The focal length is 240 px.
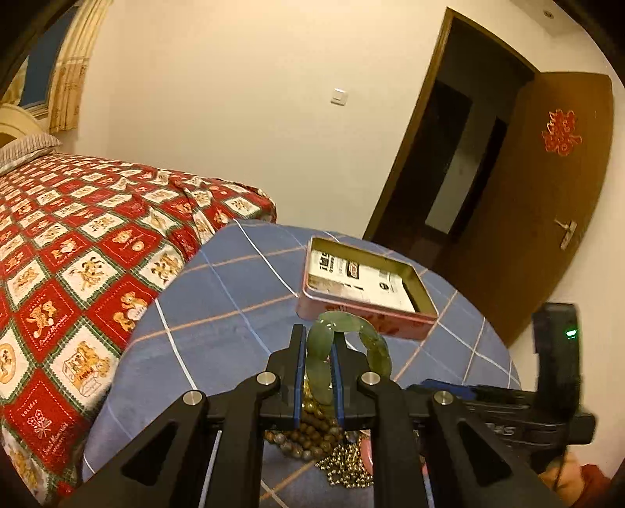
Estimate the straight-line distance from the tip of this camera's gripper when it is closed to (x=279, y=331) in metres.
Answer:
0.150

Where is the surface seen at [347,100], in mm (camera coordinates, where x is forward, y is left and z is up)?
(1150, -195, 993)

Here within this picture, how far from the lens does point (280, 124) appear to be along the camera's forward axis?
126.3 centimetres

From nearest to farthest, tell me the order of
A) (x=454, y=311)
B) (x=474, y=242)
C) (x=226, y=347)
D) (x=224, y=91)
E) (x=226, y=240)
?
(x=226, y=347)
(x=226, y=240)
(x=454, y=311)
(x=224, y=91)
(x=474, y=242)

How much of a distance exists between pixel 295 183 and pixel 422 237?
2.298m

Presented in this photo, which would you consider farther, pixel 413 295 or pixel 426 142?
pixel 426 142

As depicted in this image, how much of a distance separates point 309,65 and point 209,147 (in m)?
0.838

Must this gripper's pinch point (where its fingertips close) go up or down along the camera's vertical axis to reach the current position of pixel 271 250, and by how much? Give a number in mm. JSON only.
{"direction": "up", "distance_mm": 66}

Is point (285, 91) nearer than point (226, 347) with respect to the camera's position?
No

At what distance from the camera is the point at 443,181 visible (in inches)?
107.93

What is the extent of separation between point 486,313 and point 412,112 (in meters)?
1.300

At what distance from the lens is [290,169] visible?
141.1 centimetres

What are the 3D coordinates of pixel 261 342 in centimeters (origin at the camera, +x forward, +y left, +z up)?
(24.9, 5.7, -7.9)

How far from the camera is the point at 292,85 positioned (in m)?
1.127

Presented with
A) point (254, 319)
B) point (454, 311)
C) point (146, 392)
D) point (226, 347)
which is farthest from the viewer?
point (454, 311)

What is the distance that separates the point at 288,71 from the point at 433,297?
145.5 cm

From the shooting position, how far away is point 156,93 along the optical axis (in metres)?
1.110

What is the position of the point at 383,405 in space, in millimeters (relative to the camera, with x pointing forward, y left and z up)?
(64, -21, -42)

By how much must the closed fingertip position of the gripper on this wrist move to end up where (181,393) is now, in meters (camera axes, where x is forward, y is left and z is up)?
(0.033, 0.114, -0.071)

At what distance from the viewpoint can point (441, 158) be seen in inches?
101.53

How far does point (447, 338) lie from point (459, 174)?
126.42 inches

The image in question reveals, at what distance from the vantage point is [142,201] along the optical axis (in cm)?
39.3

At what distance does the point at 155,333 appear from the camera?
0.642 feet

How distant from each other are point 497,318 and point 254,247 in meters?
1.377

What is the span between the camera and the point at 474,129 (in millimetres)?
2263

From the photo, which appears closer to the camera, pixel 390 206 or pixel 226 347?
pixel 226 347

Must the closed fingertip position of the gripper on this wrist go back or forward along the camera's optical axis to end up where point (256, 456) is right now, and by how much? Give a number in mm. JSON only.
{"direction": "back", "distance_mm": 84}
